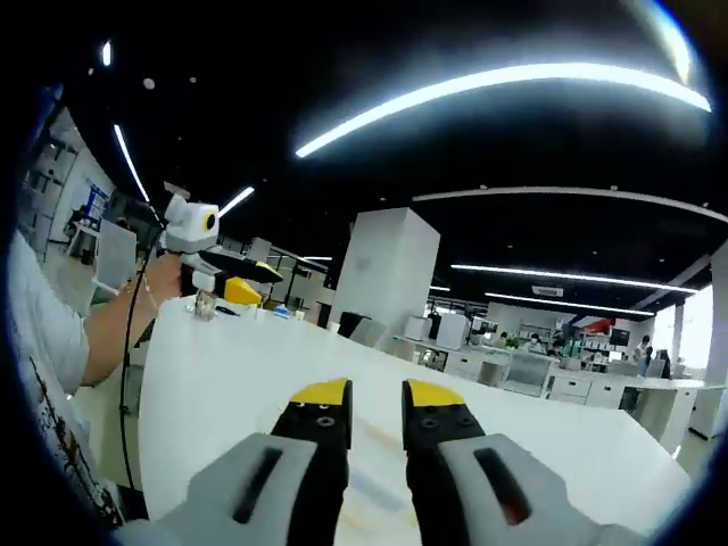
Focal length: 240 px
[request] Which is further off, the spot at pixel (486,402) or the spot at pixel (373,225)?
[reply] spot at pixel (373,225)
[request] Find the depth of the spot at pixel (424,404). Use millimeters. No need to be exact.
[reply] 88
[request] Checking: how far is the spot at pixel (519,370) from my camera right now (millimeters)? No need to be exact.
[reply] 1781
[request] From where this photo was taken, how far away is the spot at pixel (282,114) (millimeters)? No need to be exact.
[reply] 2098
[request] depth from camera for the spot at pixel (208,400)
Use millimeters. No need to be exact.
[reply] 290
